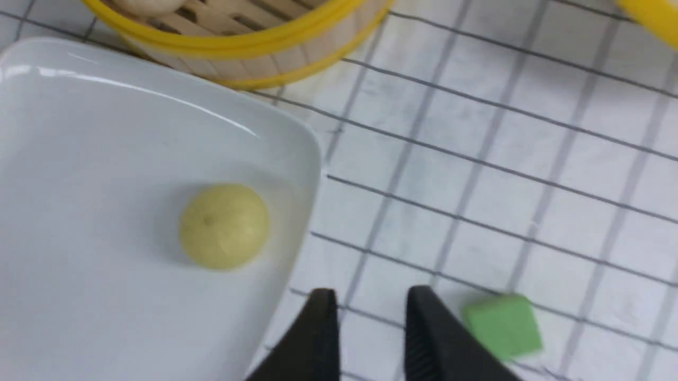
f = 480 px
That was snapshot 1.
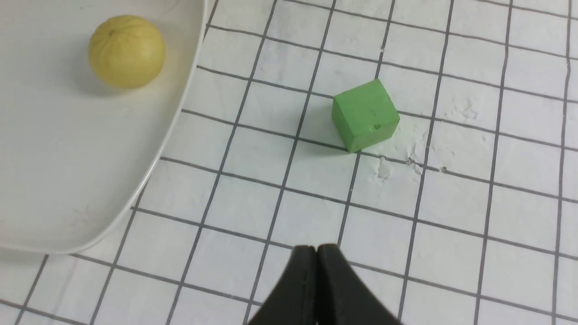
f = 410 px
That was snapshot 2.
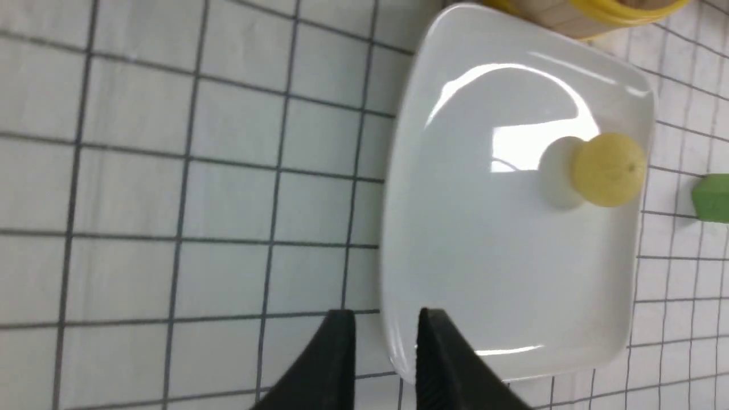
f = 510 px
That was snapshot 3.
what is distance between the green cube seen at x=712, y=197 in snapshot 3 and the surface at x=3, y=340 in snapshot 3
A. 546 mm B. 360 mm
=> A.
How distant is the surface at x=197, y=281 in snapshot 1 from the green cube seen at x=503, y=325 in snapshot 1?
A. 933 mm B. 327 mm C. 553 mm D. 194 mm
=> D.
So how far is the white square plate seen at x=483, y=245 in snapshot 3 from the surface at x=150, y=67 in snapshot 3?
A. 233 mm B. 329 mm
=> A.
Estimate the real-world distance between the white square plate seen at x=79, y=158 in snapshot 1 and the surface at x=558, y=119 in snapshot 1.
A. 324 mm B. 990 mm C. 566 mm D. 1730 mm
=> A.
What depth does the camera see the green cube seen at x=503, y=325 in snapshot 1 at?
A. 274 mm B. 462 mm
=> A.
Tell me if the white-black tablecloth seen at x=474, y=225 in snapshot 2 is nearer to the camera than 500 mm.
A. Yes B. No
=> A.
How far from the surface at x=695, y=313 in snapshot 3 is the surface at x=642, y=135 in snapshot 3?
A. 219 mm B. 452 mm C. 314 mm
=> A.
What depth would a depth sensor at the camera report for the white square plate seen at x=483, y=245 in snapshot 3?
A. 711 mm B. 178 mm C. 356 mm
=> C.
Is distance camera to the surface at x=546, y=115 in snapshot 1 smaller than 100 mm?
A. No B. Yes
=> A.
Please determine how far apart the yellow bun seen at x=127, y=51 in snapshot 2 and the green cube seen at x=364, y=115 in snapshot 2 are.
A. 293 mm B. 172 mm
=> B.
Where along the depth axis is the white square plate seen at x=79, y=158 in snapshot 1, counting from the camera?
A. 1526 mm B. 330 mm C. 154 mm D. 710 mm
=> B.
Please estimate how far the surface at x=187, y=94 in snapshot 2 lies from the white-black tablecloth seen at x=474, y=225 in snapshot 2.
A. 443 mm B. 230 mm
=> B.
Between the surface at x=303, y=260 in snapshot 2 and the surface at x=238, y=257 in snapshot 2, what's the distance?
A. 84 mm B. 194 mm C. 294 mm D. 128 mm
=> B.
